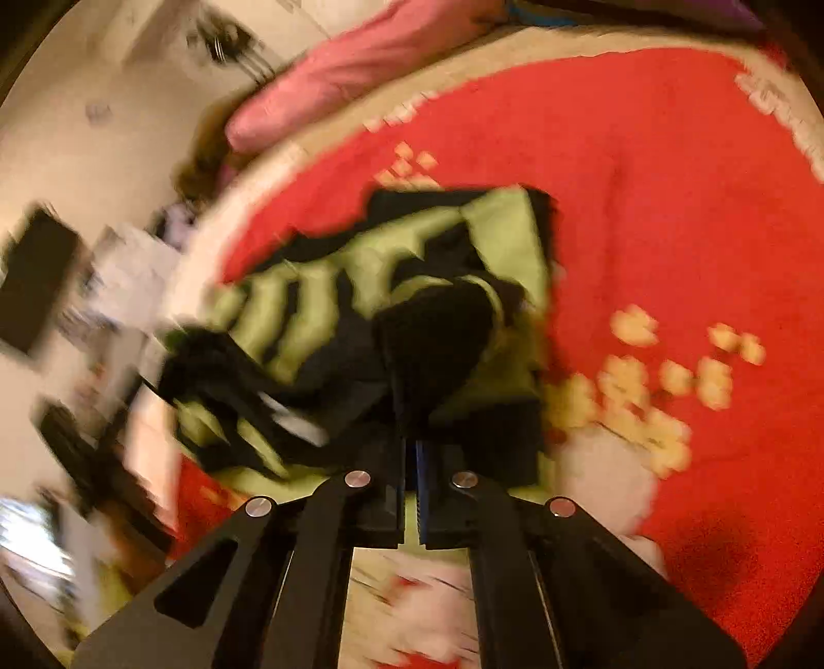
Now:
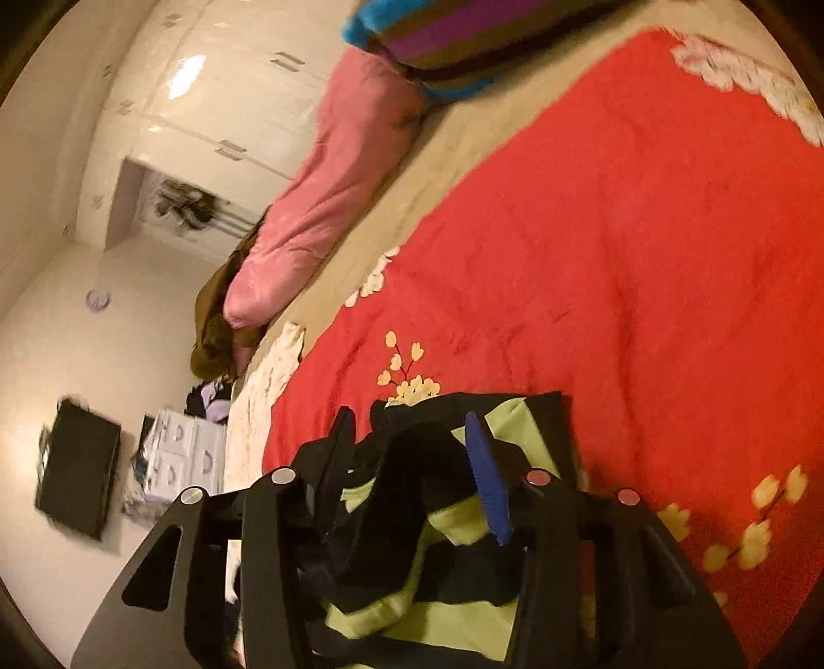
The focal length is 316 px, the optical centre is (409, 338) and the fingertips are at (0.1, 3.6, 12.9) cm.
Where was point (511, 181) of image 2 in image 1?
[556, 78]
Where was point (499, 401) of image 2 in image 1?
[495, 191]
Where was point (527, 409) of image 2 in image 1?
[521, 194]
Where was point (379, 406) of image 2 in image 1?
[374, 195]
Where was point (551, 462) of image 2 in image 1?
[531, 237]
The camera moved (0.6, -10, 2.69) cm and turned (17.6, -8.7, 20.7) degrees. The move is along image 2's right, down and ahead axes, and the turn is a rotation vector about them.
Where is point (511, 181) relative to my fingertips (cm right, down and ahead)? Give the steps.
In image 1: (556, 78)
Lens distortion: too large to triangulate
Estimated depth ≈ 26.1 cm
Right of the camera ≈ 9.6 cm
Down from the camera ≈ -14.8 cm
From the fingertips = (right, down, depth) - fingertips = (9.6, -14.8, 26.1) - (0.1, 3.6, 12.9) = (9.5, -18.4, 13.2) cm
Is that point where the fingertips would close? no
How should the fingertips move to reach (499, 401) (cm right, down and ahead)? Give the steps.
In image 1: (495, 191)
Lens distortion: too large to triangulate
Estimated depth ≈ 18.9 cm
Right of the camera ≈ 5.6 cm
Down from the camera ≈ 4.0 cm
From the fingertips = (right, down, depth) - fingertips = (5.6, 4.0, 18.9) - (0.1, 3.6, 12.9) = (5.5, 0.4, 6.0) cm
Is that point where the fingertips would close? no
